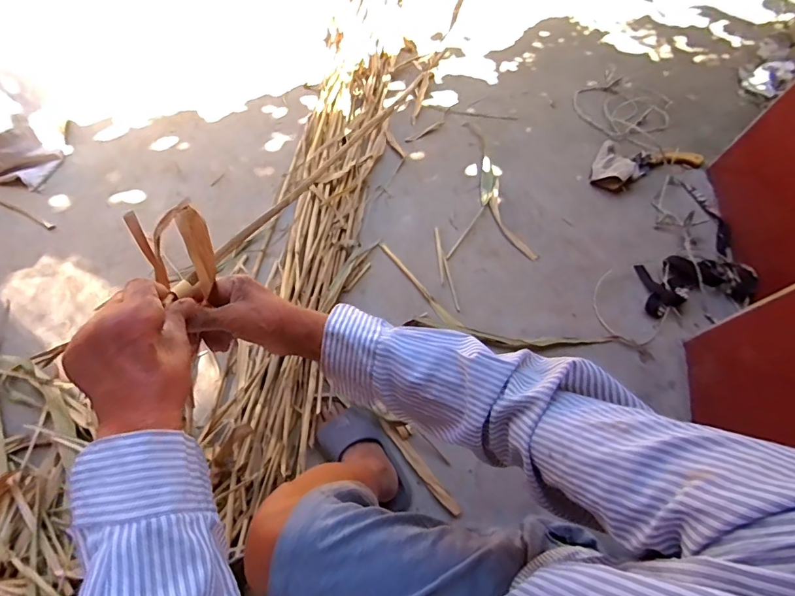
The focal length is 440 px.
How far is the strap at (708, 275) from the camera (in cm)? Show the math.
Endpoints: (646, 289), (756, 274)
Real size ≈ 27.8 cm
Size in pixels = √((756 - 646)² + (289 - 274)²) = 111 px
Depth = focal length · real size / size in pixels = 440 · 27.8 / 111 = 110.2 cm
